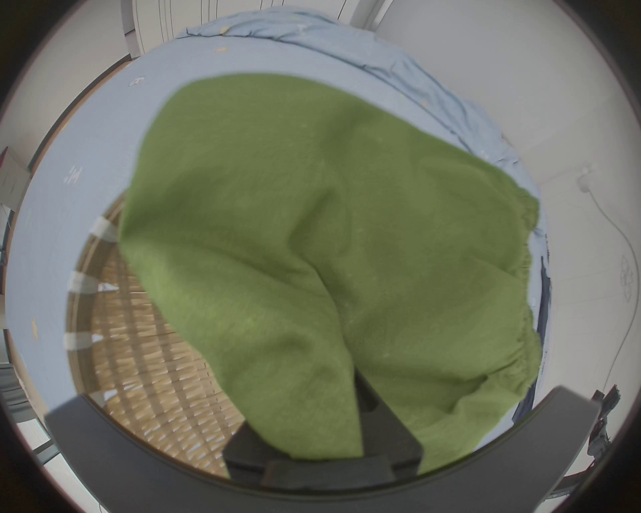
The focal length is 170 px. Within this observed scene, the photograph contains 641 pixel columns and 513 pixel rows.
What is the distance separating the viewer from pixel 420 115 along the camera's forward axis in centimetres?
28.8

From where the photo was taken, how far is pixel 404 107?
0.277 m

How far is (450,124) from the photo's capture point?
316 mm
